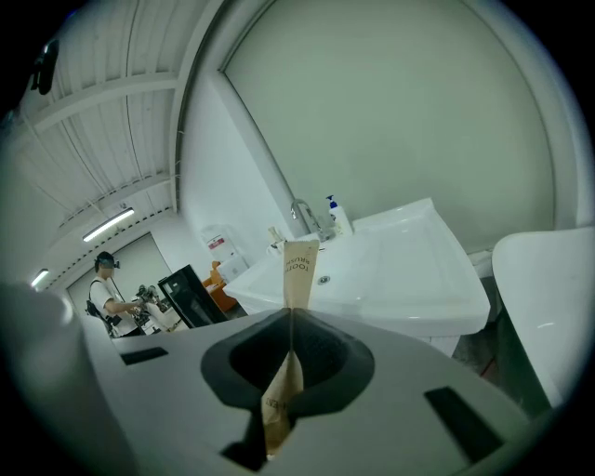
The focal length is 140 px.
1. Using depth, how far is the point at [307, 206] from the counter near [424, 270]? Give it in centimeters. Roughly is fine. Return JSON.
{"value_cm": 55}
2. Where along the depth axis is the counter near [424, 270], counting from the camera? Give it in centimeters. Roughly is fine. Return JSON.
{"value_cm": 23}
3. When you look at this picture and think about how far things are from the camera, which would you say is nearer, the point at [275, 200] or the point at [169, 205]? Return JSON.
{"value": "point at [275, 200]"}
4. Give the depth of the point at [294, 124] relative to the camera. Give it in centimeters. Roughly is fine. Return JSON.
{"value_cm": 72}
